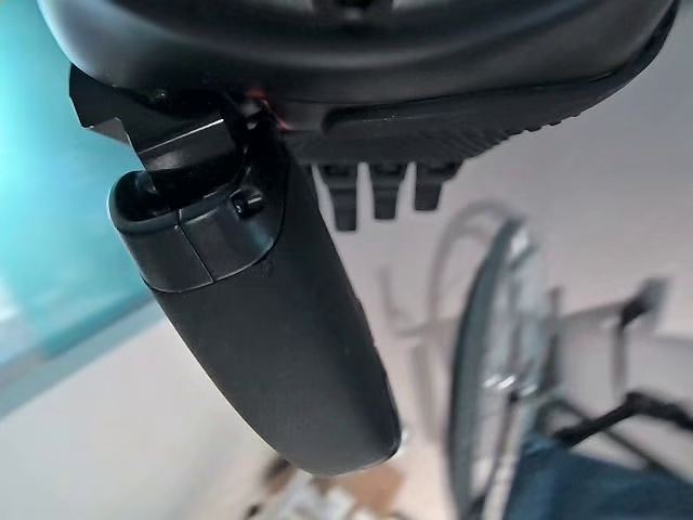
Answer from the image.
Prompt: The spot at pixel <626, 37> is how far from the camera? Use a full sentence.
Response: The spot at pixel <626, 37> is at a depth of 0.047 meters.

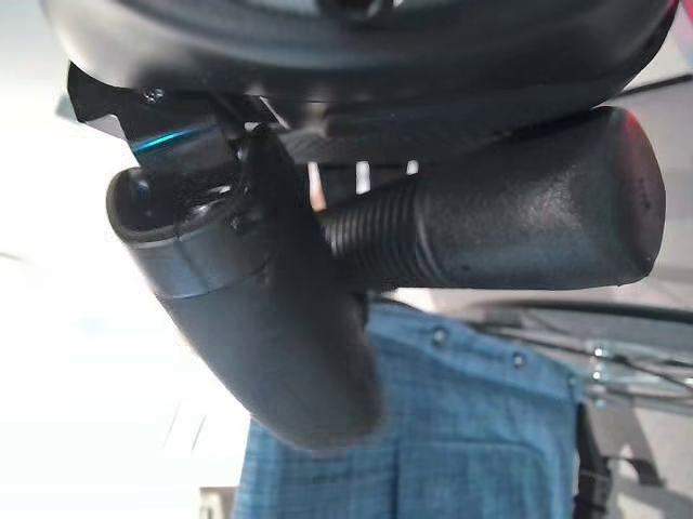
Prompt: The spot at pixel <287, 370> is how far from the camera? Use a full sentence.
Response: The spot at pixel <287, 370> is at a depth of 0.072 meters.

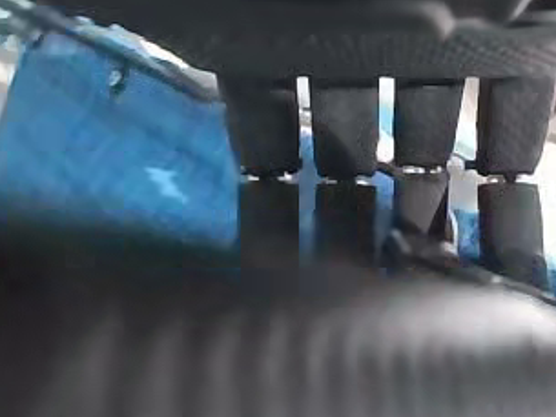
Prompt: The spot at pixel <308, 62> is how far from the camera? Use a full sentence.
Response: The spot at pixel <308, 62> is at a depth of 0.084 meters.

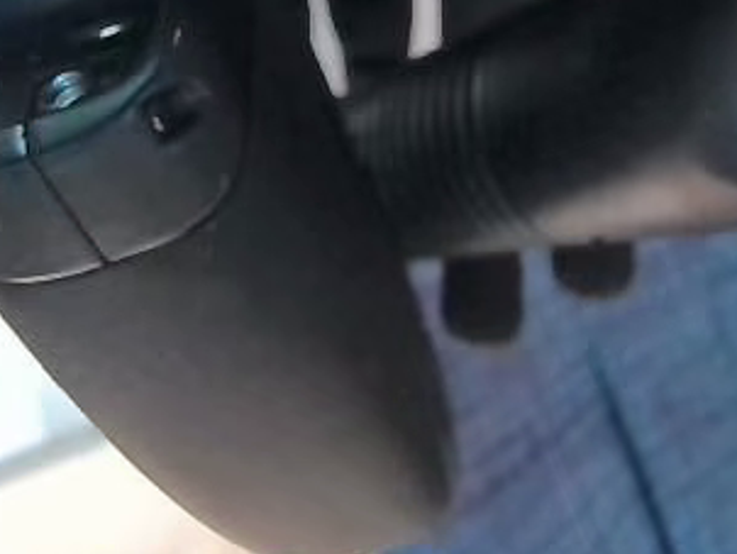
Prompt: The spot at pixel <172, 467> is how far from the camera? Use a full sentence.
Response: The spot at pixel <172, 467> is at a depth of 0.082 meters.

